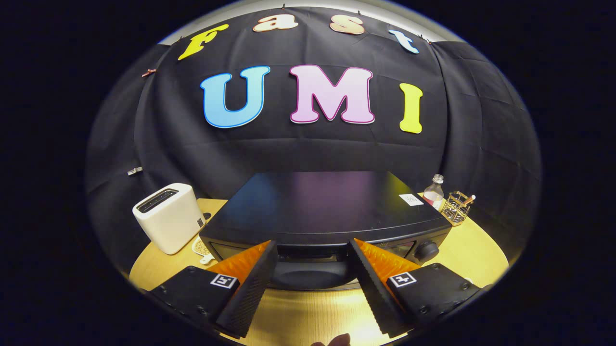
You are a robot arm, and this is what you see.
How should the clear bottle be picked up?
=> Gently, keeping it upright.
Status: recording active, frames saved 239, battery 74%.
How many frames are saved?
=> 239 frames
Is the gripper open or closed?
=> The gripper is open, with a gap between its fingers.
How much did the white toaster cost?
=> Can't tell from a photo.
How far from the camera would you say the small bottle seen at (434, 192) is, in cm? Reply in plain English.
=> 32.6cm.
How far apart are the small bottle seen at (434, 192) and the spot at (350, 216) in real space, point to point, in cm? Reply in plain English.
=> Just about 31.1cm.
Given the spot at (422, 247) and the white label seen at (410, 199), return the one closer to the camera. Reply in plain English.
=> Going with the spot at (422, 247).
